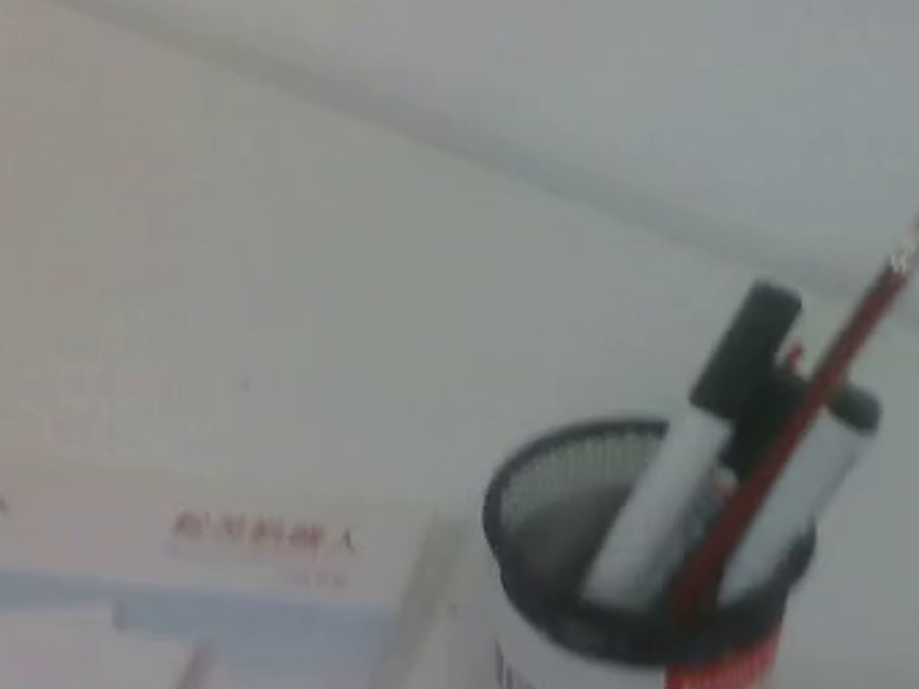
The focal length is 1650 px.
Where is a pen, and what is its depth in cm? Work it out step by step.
Position in the image: (742, 362)
Opposite edges: (607, 603), (777, 288)
Size in the image = √((777 − 607)² + (603 − 288)²) = 358 px
Physical size ≈ 10.1 cm
Depth = focal length × physical size / size in the image = 1650 × 10.1 / 358 = 46.6 cm
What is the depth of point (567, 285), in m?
0.804
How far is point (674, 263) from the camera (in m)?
0.836
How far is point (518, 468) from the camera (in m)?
0.501
